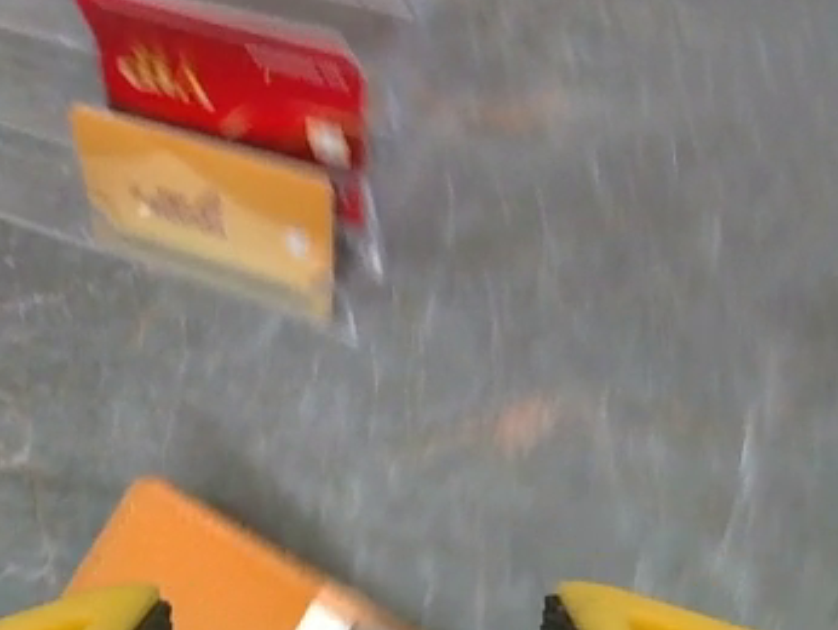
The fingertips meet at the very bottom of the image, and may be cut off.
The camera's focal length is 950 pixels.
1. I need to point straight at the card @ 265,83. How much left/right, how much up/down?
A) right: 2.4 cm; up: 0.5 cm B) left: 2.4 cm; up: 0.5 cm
B
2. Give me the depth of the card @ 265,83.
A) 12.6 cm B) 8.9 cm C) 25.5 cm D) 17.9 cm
C
